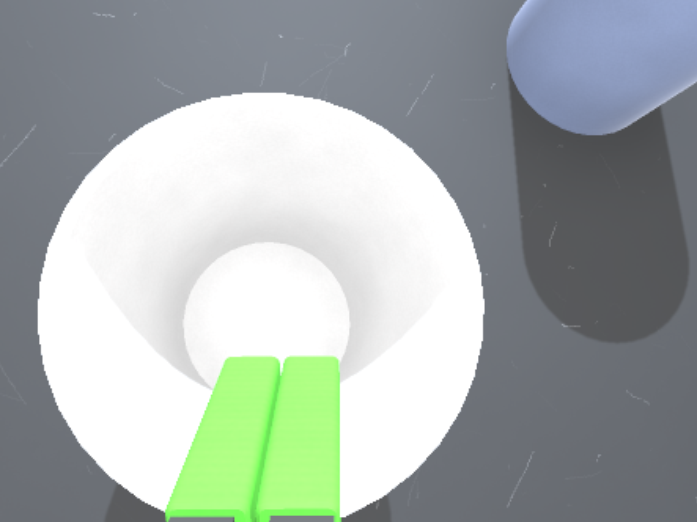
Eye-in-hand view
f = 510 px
distant one of the surface at x=132, y=382, the cup seen at x=260, y=277 = The cup seen at x=260, y=277
the surface at x=44, y=19 z-depth = 18.7 centimeters
the surface at x=74, y=95 z distance from camera = 18.4 centimeters
camera-to-surface at x=359, y=307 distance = 17.2 centimeters
distance from camera to the surface at x=519, y=426 = 18.9 centimeters
direct distance the surface at x=132, y=382–the cup seen at x=260, y=277 = 6.6 centimeters
range to the surface at x=85, y=301 = 10.8 centimeters
